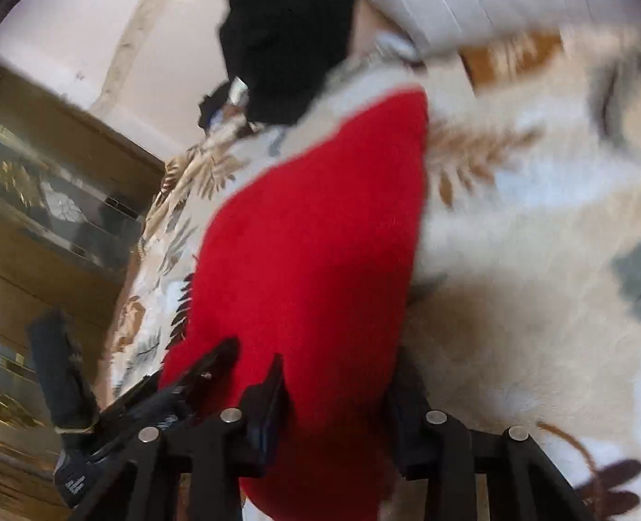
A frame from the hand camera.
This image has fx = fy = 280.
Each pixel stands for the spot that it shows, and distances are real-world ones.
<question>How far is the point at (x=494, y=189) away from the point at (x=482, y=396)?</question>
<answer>Approximately 12.0 centimetres</answer>
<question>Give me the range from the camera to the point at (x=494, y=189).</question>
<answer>Approximately 14.7 centimetres</answer>
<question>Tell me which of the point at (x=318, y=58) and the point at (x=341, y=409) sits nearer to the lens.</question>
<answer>The point at (x=341, y=409)</answer>
